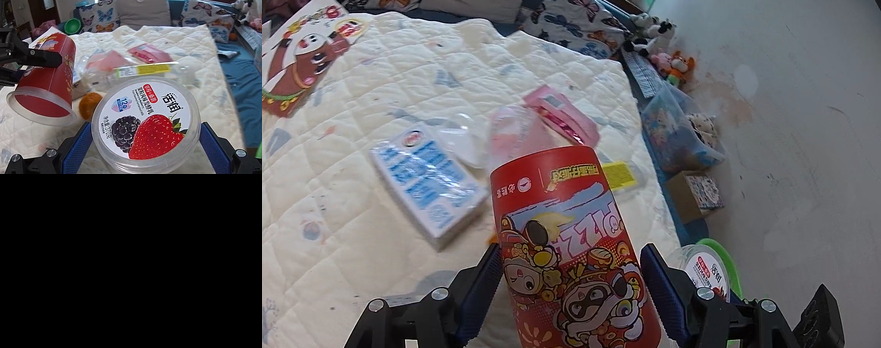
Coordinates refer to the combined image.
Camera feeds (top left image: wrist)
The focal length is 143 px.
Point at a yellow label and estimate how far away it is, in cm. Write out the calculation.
Position in the image: (145, 70)
Endpoints: (113, 73), (171, 66)
Size in the image = √((171 − 113)² + (73 − 66)²) = 58 px
Actual size ≈ 11.1 cm
Depth = focal length × actual size / size in the image = 143 × 11.1 / 58 = 27.4 cm
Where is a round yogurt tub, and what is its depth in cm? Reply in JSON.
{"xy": [146, 118], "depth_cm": 10.8}
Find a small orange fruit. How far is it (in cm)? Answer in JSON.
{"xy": [90, 105], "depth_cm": 24.0}
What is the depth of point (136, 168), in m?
0.084
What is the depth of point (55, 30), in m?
0.590
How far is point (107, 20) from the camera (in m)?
1.554
